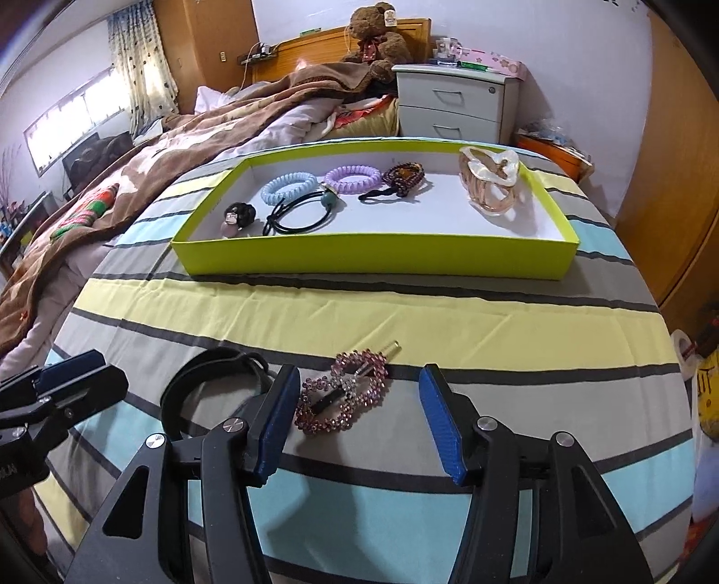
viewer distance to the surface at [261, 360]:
0.129 meters.
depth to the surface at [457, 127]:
0.775 meters.
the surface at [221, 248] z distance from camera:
0.160 meters.
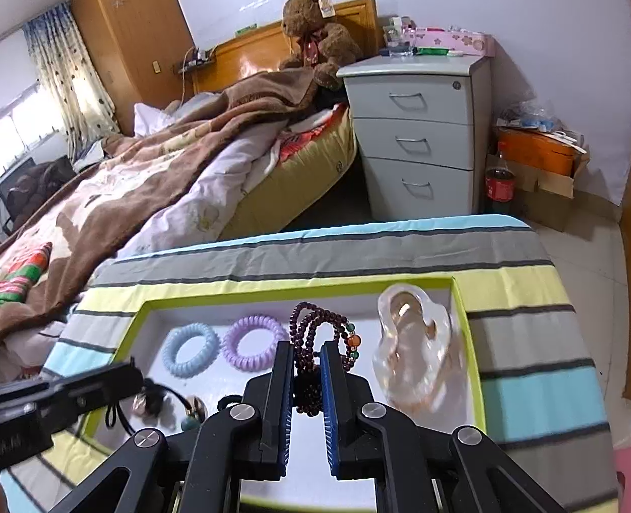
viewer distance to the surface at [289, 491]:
0.148 meters.
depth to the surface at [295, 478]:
0.154 meters.
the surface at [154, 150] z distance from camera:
1.149 meters.
